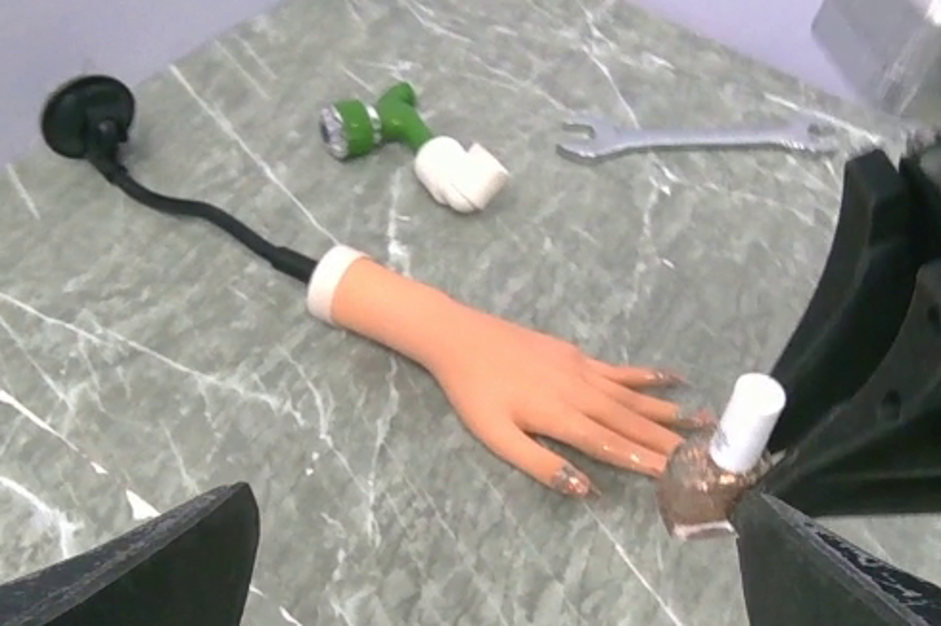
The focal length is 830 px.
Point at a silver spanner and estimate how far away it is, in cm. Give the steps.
Position in the image: (805, 133)
Edge pixels: (579, 136), (842, 136)
Size in the image = 842 − 579 = 263 px
Real size ≈ 21.4 cm
Distance from the camera = focal length × real size ÷ size in the image = 830 × 21.4 ÷ 263 = 67.5 cm
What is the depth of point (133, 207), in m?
0.572
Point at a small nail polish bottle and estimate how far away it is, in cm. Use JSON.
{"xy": [715, 464], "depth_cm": 27.2}
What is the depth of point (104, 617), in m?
0.098
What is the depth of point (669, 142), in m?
0.643
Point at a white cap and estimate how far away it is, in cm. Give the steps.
Position in the image: (756, 404)
Edge pixels: (726, 471), (767, 376)
Size in the image = √((767 − 726)² + (471 − 376)²) = 103 px
Real size ≈ 3.4 cm
Distance from the camera = focal length × real size ÷ size in the image = 830 × 3.4 ÷ 103 = 27.4 cm
